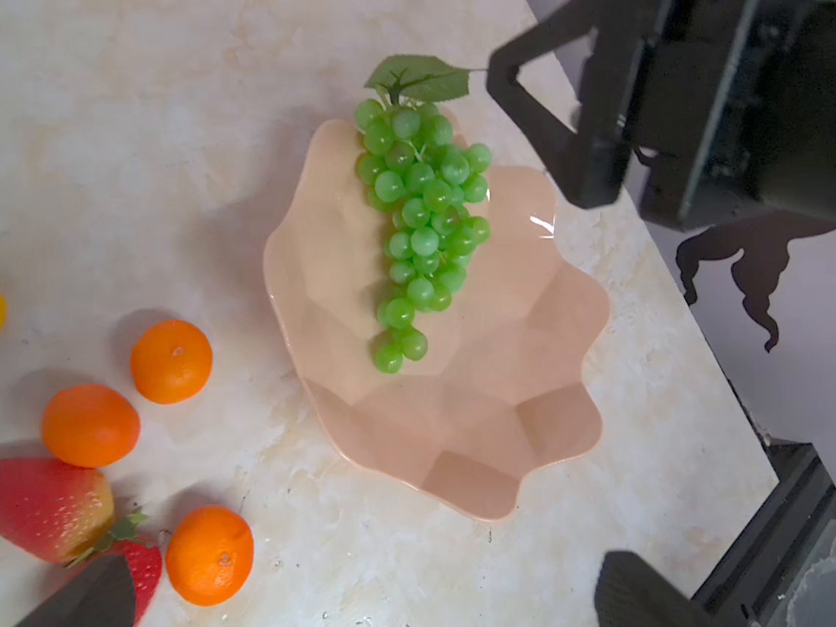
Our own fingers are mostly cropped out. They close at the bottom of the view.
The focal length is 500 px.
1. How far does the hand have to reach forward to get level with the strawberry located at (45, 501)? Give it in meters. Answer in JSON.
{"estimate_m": 0.099}
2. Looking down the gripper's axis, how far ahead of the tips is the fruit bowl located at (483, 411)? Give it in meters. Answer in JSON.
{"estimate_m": 0.218}
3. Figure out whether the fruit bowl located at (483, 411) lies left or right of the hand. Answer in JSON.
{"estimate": "right"}
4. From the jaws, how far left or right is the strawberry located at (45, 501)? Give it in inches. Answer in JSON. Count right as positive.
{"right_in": -5.5}
